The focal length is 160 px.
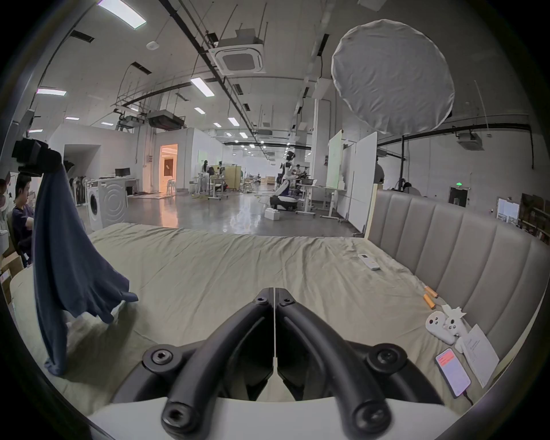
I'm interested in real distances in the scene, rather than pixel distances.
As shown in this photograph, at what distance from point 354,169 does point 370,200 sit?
42.71 inches

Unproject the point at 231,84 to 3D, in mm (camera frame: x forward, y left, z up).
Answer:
(5004, 1825, 5623)

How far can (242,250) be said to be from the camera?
0.763 metres

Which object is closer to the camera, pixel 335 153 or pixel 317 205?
pixel 335 153

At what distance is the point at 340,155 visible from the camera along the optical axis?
3.470 metres

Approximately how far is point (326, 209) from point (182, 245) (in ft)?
14.546

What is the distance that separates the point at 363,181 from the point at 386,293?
8.604 feet

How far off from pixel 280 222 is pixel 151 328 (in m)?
2.884

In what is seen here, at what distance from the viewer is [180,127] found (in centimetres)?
581.7

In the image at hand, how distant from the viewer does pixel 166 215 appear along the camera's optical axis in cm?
319.2

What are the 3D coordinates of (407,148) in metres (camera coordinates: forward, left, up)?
(5.964, -6.762, 3.673)

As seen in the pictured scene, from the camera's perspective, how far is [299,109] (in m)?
6.147

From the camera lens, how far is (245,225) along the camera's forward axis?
9.345 feet

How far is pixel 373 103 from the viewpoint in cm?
77.2

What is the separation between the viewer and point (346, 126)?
5.934m

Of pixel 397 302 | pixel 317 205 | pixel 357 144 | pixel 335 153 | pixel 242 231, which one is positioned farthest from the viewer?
pixel 317 205

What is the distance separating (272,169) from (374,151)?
5.397 m

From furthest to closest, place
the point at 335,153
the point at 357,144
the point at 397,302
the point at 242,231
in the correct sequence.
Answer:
the point at 335,153, the point at 357,144, the point at 242,231, the point at 397,302

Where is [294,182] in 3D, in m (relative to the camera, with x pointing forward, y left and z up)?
(4.502, -0.556, 1.076)

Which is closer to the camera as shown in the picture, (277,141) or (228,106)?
(228,106)

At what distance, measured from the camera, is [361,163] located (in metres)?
2.689

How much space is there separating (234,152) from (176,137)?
113.34 inches

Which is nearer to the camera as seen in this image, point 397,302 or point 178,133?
point 397,302
